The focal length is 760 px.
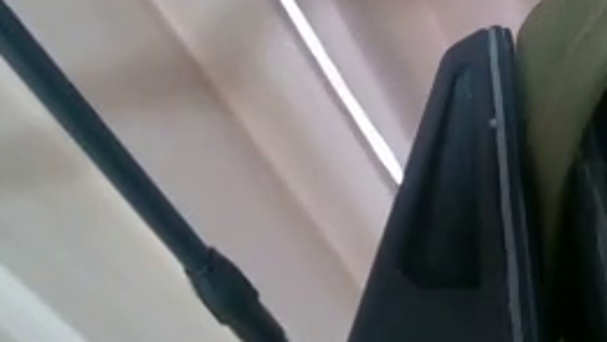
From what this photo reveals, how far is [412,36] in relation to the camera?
701mm

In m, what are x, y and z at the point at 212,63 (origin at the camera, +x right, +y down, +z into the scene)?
(-0.078, -0.098, 0.709)

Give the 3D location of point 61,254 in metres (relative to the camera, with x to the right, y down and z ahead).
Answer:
(-0.229, 0.079, 0.820)

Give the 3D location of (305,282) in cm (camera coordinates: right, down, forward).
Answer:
(0.8, 12.3, 88.3)

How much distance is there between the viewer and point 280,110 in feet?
2.442

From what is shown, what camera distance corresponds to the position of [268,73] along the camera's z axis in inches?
28.30

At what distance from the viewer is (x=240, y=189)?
79.8cm

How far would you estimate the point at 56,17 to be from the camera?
674 millimetres

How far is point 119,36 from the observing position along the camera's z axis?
2.253 ft

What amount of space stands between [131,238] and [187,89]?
182 mm

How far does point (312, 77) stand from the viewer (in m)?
0.723

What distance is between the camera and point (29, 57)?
437mm

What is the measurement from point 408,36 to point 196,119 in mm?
213

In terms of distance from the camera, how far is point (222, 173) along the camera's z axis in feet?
2.572
